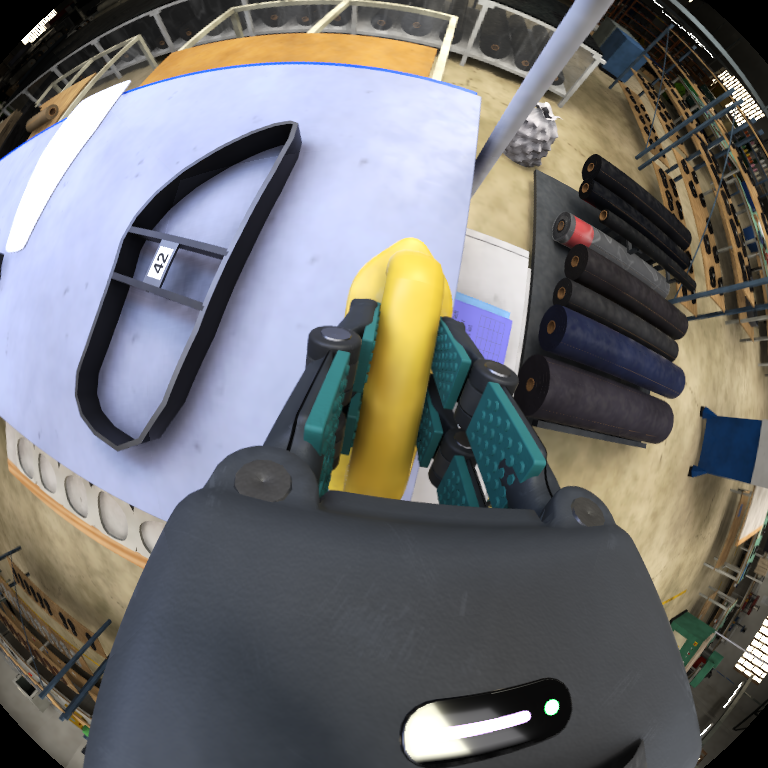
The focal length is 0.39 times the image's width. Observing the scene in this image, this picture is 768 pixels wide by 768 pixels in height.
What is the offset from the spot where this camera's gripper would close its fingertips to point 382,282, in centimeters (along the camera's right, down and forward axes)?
(-0.7, -5.4, 3.7)

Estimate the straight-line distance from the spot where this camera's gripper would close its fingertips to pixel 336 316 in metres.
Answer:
0.124

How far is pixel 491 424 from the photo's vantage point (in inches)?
3.09

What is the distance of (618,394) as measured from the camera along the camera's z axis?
1365 mm

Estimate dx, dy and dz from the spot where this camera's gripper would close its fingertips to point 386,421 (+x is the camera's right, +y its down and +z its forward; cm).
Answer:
(-0.5, 1.9, -1.0)

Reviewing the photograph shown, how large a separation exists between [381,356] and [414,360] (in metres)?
0.013

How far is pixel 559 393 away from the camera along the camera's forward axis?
1306mm

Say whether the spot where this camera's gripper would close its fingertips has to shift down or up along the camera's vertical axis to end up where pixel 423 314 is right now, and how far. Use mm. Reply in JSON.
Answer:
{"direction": "up", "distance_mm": 25}

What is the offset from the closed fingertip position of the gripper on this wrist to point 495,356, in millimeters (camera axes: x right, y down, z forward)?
(144, -33, 258)

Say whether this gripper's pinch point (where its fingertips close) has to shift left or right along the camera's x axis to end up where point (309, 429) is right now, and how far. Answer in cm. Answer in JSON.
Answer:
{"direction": "left", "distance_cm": 1.9}

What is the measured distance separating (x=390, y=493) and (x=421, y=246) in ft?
0.454

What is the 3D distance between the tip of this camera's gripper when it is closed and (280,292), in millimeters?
152

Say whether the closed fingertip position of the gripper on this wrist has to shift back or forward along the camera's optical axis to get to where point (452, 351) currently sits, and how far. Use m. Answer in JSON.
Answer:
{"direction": "back", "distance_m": 0.024}

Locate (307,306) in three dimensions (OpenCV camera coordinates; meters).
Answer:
(-0.061, -0.062, 0.231)

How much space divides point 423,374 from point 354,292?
0.072 meters

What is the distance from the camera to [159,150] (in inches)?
8.21

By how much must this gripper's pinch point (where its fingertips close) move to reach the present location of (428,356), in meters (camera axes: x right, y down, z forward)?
(0.012, -0.008, -0.007)

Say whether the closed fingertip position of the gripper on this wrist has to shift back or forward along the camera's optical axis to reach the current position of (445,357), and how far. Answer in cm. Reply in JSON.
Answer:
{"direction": "back", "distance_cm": 1.9}

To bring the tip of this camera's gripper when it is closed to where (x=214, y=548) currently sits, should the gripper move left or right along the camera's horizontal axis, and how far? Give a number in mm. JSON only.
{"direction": "left", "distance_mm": 24}

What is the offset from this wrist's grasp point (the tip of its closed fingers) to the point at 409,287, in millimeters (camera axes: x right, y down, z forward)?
(5, -36, -10)
